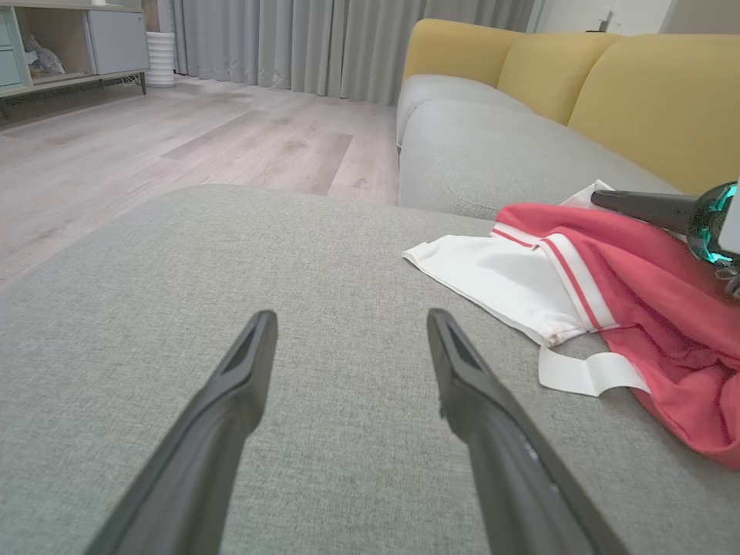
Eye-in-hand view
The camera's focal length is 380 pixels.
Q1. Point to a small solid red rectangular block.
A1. Small solid red rectangular block not visible

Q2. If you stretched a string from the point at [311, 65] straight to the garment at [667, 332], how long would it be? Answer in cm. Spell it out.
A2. Three hundred sixty-eight centimetres

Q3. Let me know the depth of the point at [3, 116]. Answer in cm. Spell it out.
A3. One hundred seventy-two centimetres

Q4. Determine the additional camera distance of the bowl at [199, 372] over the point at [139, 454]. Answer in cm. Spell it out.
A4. Not in this picture

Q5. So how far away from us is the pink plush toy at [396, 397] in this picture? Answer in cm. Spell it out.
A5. Not in view

